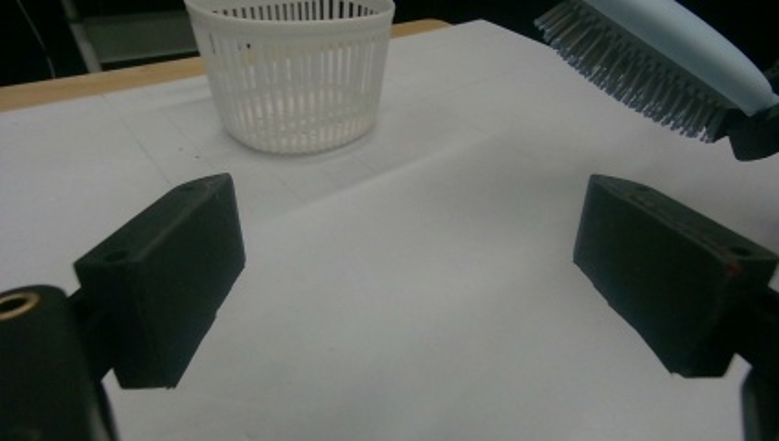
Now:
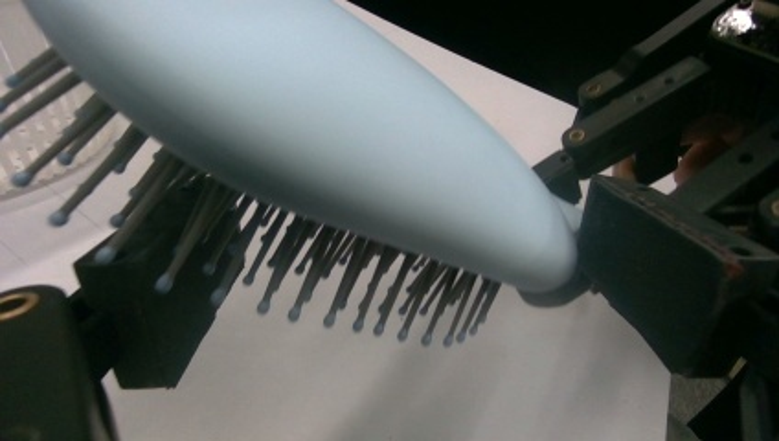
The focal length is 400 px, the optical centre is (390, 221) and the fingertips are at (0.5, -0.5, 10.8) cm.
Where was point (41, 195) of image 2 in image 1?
[338, 153]
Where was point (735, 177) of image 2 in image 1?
out of view
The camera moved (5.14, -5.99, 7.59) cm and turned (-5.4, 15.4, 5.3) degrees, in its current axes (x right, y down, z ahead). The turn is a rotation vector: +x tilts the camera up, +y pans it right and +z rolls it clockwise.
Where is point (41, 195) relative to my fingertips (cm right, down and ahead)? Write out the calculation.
In image 1: (338, 153)
Lens distortion: small
Without the rotation = (338, 153) rotated by (5.4, -15.4, -5.3) degrees = (211, 117)
Parallax in x = 211 - 41 = 170 px
Pixels from centre = 211 - 390 = -179 px
Depth = (focal length * move right - pixels from centre * move ahead) / parallax = (400 * 5.14 - (-179) * 7.59) / 170 = (2056 - (-1358.61)) / 170 = 3414.61 / 170 = 20.1 cm
Right of the camera ≈ -17.7 cm
Down from the camera ≈ -1.3 cm
Offset = (right, down, depth) - fingertips = (-17.7, -1.3, 20.1) - (0.5, -0.5, 10.8) = (-18.2, -0.8, 9.3) cm
Between the fingers? no
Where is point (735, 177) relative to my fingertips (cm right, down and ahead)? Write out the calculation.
In image 1: out of view, so can't triangulate
Depth by eye ≈ 10.5 cm
Right of the camera ≈ 9.2 cm
Down from the camera ≈ -1.2 cm
Offset = (right, down, depth) - fingertips = (9.2, -1.2, 10.5) - (0.5, -0.5, 10.8) = (8.7, -0.7, -0.3) cm
Between the fingers? no
